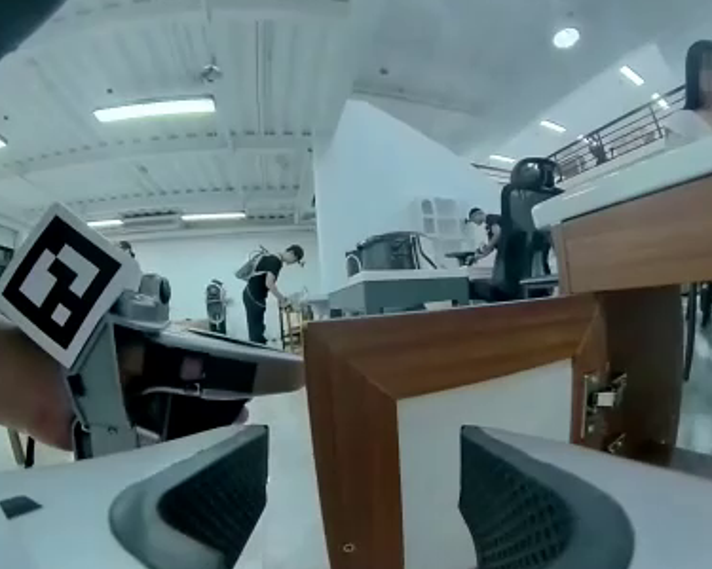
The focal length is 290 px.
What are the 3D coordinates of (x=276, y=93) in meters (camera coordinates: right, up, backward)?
(-0.900, 2.120, -2.785)

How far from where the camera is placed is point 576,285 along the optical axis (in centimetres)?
23.8

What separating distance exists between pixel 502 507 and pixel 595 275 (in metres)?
0.249

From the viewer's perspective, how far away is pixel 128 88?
6.993 ft

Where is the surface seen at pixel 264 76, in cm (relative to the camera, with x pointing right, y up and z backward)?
(-94.9, 212.9, -248.9)

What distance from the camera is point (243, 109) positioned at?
2.959 m

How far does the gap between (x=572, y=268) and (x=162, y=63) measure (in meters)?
3.347

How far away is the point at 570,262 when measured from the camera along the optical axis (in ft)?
0.798

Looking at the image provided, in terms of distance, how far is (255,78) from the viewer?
2.492 m

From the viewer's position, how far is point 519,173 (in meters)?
1.315

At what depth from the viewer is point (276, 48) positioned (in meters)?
2.136

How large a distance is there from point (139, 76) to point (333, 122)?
217.1 centimetres

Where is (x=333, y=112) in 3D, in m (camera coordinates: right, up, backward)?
(-0.281, 2.043, -3.095)

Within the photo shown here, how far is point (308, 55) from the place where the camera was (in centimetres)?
228.5

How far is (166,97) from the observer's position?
244.6 cm
